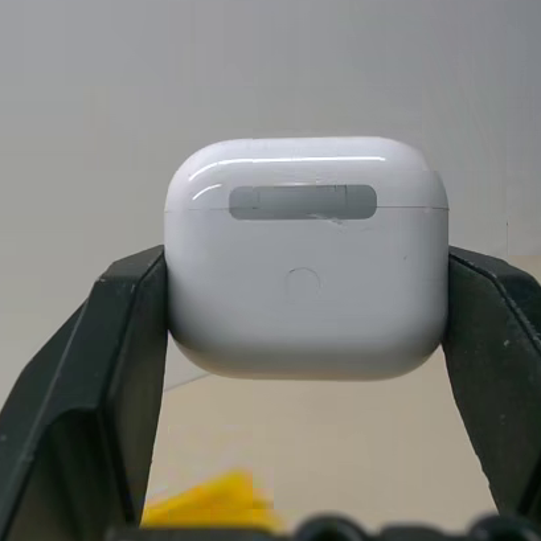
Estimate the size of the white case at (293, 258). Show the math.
True span: about 4.7 cm
Endpoints: (167, 258), (446, 258)
Apparent span = 446 - 167 = 279 px
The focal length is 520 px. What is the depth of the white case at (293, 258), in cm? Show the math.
Depth = focal length * true span / apparent span = 520 * 4.7 / 279 = 8.8 cm
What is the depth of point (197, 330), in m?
0.089
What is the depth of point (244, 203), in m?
0.088
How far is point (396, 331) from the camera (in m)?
0.084
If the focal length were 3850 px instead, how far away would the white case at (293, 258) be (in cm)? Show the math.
Depth = focal length * true span / apparent span = 3850 * 4.7 / 279 = 64.9 cm
